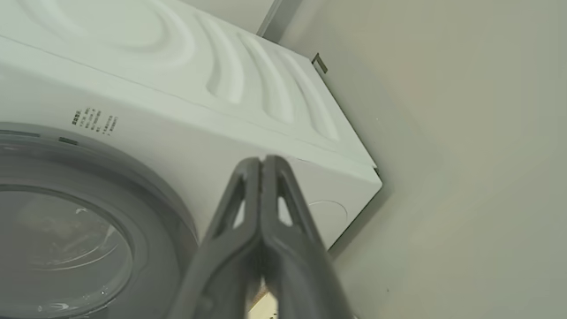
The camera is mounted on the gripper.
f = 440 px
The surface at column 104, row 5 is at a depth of 24.2 in.
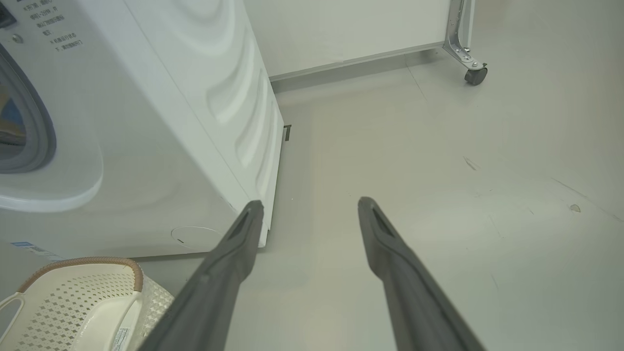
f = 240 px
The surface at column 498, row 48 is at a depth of 33.2 in.
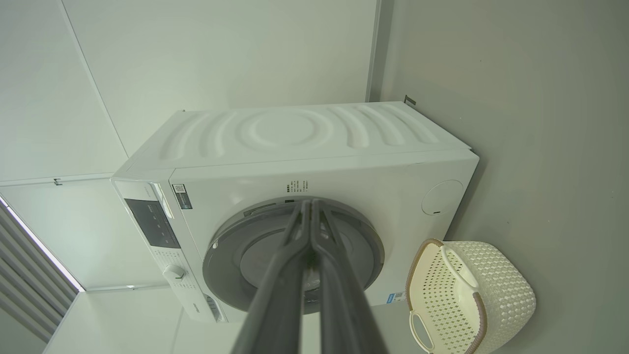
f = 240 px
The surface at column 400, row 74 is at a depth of 37.6 in.
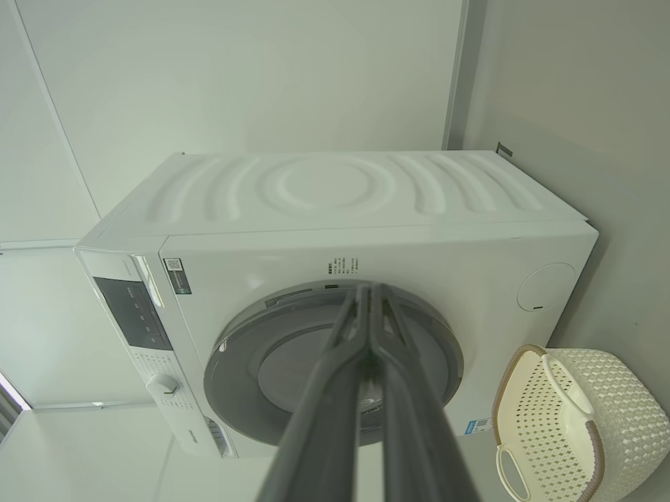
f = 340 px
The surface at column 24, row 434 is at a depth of 64.1 in.
